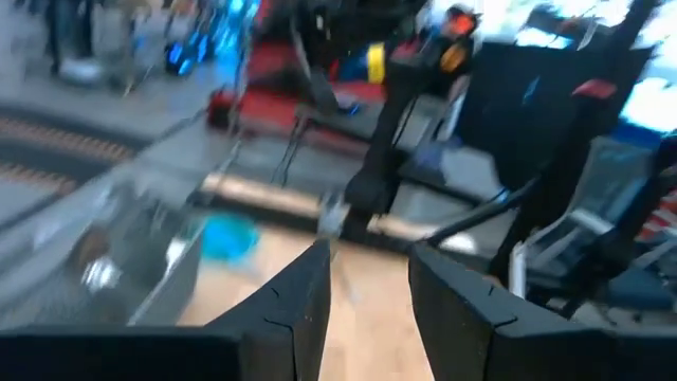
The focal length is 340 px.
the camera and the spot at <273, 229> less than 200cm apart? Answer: Yes
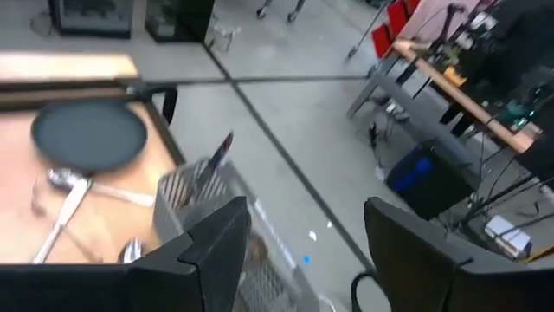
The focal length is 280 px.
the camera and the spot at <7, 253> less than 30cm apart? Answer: No
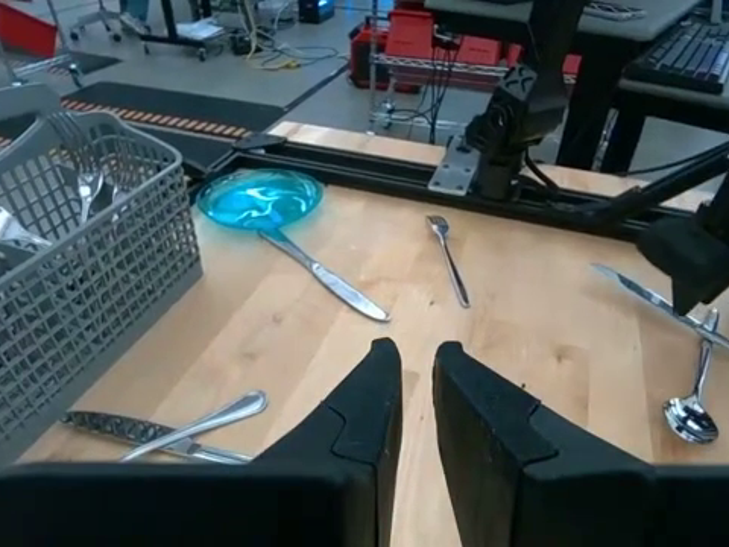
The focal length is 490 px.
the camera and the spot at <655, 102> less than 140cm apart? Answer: Yes
